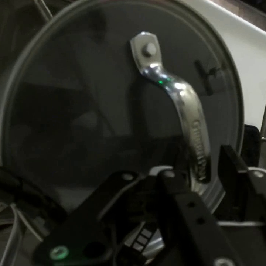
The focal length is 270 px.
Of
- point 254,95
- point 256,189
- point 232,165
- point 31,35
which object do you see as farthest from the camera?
point 254,95

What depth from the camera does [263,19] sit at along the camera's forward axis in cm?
167.3

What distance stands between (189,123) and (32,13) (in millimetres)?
179

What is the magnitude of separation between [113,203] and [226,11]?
32.8 cm

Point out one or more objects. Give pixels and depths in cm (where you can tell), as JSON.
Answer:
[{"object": "arched silver handle", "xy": [187, 107], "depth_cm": 15.2}, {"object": "lid", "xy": [75, 107]}]

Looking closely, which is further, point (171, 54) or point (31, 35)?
point (31, 35)

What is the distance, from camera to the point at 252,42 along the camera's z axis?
1.246ft

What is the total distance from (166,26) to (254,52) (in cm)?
26.3

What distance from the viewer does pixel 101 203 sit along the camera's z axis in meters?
0.105

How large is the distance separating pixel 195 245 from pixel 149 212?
0.048m

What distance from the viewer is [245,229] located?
91mm

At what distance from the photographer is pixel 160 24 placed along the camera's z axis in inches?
6.88

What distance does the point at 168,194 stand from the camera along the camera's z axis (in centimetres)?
10.4

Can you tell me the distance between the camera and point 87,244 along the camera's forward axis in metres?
0.086

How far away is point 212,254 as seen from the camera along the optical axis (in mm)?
70

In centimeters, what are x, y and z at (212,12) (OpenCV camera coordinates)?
(9.9, -15.1, 33.3)

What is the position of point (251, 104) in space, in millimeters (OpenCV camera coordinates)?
(180, -43, 400)

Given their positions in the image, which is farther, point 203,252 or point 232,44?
point 232,44
